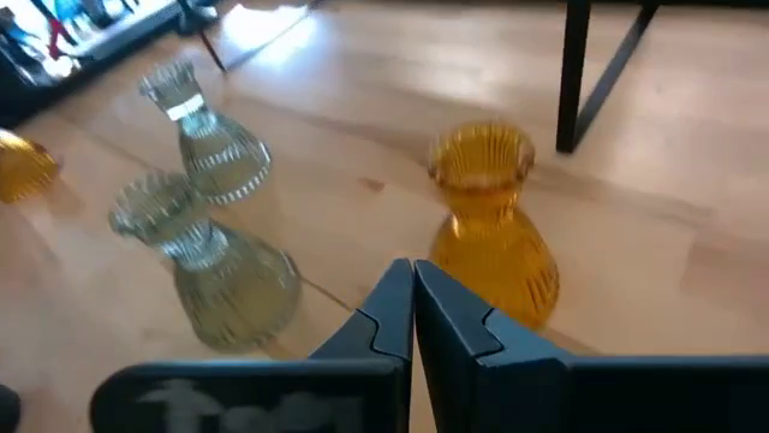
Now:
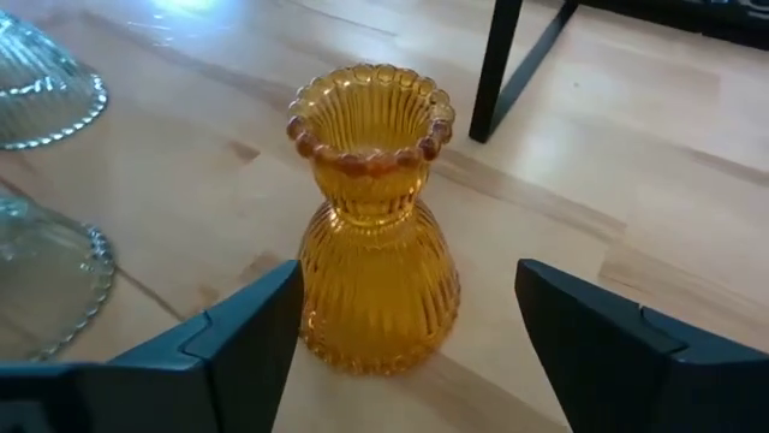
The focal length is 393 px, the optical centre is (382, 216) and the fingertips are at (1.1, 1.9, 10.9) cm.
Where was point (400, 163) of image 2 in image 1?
[502, 185]
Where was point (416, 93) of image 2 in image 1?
[507, 137]
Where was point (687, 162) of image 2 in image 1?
out of view
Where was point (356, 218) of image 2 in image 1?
[473, 226]
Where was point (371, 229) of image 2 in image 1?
[485, 233]
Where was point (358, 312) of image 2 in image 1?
[480, 294]
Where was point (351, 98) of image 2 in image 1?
[463, 146]
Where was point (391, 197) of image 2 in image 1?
[497, 210]
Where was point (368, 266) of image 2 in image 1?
[485, 260]
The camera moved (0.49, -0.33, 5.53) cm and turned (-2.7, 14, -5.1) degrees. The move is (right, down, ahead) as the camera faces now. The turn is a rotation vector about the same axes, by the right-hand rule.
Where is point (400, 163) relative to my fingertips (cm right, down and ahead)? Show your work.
Match in image 1: (502, 185)
Lens distortion: small
Without the rotation = (502, 185) rotated by (2.7, -14, 5.1) degrees = (406, 174)
Shift in y = 174 - 163 = 11 px
Pixels from centre = 174 - 216 = -42 px
Depth = (focal length * move down - pixels from centre * move ahead) / shift = (393 * (-0.33) - (-42) * 5.53) / 11 = (-129.69 - (-232.26)) / 11 = 102.57 / 11 = 9.3 cm
Right of the camera = (x - centre x) * depth / focal length = (400 - 382) * 9.3 / 393 = 0.4 cm
Down from the camera = (y - centre y) * depth / focal length = (163 - 216) * 9.3 / 393 = -1.3 cm
Offset = (right, down, depth) - fingertips = (0.4, -1.3, 9.3) - (1.1, 1.9, 10.9) = (-0.7, -3.2, -1.6) cm
Between the fingers? no
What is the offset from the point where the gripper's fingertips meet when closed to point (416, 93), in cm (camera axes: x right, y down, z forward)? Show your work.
Match in image 1: (507, 137)
Lens distortion: small
Without the rotation = (507, 137) rotated by (2.7, -14, 5.1) degrees = (415, 129)
Shift in y = 129 - 93 = 36 px
Pixels from centre = 129 - 216 = -87 px
Depth = (focal length * move down - pixels from centre * move ahead) / shift = (393 * (-0.33) - (-87) * 5.53) / 36 = (-129.69 - (-481.11)) / 36 = 351.42 / 36 = 9.8 cm
Right of the camera = (x - centre x) * depth / focal length = (416 - 382) * 9.8 / 393 = 0.8 cm
Down from the camera = (y - centre y) * depth / focal length = (93 - 216) * 9.8 / 393 = -3.1 cm
Offset = (right, down, depth) - fingertips = (0.8, -3.1, 9.8) - (1.1, 1.9, 10.9) = (-0.3, -5.0, -1.1) cm
Between the fingers? no
